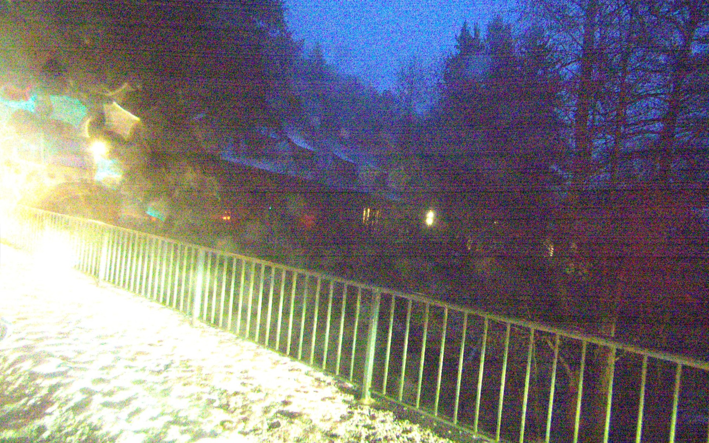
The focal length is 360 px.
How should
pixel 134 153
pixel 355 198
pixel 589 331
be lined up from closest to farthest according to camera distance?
pixel 589 331 → pixel 134 153 → pixel 355 198

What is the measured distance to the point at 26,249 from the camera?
24.2 feet

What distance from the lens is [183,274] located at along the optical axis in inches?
457

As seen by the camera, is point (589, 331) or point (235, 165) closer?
point (589, 331)

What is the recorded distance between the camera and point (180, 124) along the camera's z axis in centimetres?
1233

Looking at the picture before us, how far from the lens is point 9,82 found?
10.2m

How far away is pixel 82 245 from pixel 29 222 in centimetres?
257

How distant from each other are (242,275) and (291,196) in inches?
122

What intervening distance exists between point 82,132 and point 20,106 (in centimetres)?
698

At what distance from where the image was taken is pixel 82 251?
598 centimetres

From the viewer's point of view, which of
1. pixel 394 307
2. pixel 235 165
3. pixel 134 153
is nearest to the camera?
pixel 134 153

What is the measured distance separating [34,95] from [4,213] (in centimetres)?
562

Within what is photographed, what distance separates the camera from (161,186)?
1219 cm

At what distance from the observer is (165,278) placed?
1284cm

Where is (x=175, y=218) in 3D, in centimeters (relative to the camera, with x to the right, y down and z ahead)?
(-634, -44, 1276)

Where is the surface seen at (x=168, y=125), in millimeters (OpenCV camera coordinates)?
(-5870, -3185, 11376)

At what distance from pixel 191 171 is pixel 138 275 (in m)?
3.43

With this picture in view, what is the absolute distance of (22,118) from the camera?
1022cm

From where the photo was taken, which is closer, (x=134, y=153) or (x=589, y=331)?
(x=589, y=331)

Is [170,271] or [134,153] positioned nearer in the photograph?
[170,271]

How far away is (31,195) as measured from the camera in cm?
1323

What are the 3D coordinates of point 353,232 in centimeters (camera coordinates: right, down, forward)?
(-12, 2, 1639)

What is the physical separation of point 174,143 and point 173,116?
3816 millimetres
